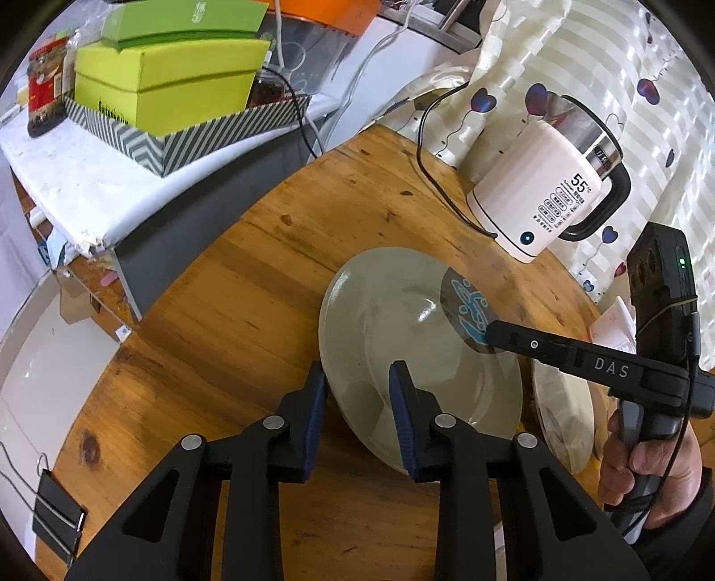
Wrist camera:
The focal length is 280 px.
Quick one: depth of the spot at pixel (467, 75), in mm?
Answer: Roughly 262 millimetres from the viewpoint.
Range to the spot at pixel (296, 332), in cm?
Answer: Maybe 14.5 centimetres.
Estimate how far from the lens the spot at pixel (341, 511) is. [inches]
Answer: It's roughly 4.0 inches from the lens.
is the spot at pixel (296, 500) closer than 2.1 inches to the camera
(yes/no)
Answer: no
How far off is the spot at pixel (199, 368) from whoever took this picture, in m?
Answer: I'd say 0.112 metres.
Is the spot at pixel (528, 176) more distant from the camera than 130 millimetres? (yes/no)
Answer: yes
